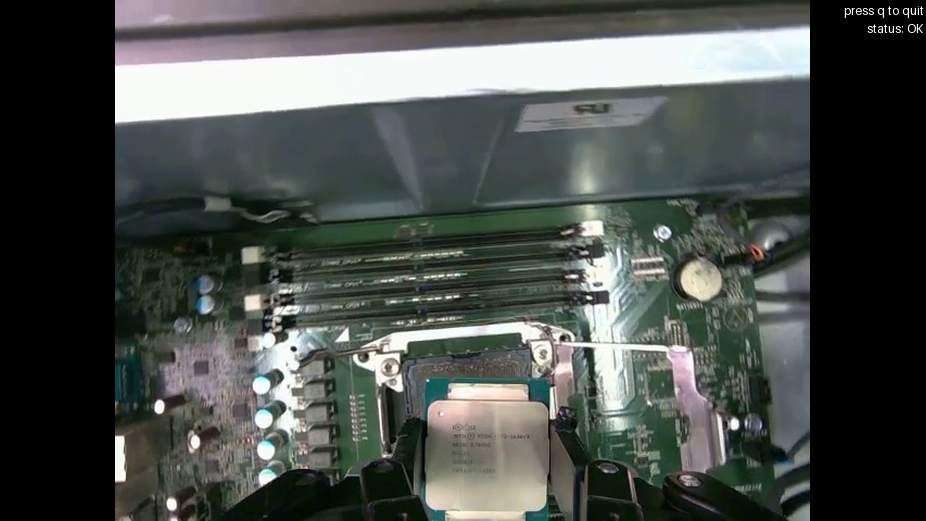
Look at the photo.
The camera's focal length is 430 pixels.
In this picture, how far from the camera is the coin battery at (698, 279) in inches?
7.9 inches
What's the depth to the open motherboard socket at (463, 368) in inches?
7.8 inches
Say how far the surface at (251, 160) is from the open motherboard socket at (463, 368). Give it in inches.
5.0 inches
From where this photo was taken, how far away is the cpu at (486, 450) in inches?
5.9 inches
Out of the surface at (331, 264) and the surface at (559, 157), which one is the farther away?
The surface at (331, 264)
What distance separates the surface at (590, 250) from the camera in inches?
7.5 inches
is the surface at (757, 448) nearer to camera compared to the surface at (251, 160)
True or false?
False
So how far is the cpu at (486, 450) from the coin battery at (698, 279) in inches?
5.1 inches
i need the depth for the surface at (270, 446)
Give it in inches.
7.4 inches
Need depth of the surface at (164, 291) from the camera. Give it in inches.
7.8 inches
